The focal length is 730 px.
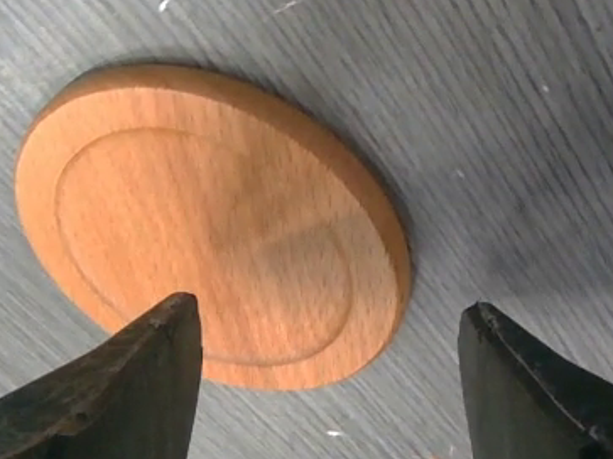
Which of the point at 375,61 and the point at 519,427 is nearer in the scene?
the point at 519,427

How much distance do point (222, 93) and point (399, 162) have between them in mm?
35

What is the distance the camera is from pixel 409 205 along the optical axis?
5.65 inches

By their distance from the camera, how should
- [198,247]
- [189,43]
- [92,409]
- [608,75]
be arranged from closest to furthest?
[92,409], [608,75], [189,43], [198,247]

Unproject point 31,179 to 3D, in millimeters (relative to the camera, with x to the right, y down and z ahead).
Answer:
(-59, -11, 161)

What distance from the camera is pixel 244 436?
0.729 ft

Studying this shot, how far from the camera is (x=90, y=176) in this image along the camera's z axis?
0.511 feet

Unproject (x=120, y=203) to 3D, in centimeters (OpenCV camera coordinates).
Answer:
(-3.9, -0.6, 15.8)

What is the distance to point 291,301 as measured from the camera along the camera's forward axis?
0.164 metres

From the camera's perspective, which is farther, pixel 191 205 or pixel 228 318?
pixel 228 318

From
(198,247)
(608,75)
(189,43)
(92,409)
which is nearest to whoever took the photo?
(92,409)

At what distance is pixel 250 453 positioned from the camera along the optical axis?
22.8 centimetres

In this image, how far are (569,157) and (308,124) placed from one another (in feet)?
0.156

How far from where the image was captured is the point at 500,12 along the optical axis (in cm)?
11.3

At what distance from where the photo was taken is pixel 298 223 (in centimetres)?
14.7

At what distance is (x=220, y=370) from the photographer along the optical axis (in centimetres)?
18.8

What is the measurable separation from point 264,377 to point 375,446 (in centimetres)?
4.3

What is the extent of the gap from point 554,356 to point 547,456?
0.084ft

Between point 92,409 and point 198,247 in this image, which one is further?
point 198,247

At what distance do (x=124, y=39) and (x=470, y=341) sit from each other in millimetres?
85

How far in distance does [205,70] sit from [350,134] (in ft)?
0.097

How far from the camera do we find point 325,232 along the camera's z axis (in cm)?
14.6

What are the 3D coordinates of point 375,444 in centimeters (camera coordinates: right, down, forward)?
(2.0, 6.0, 20.4)
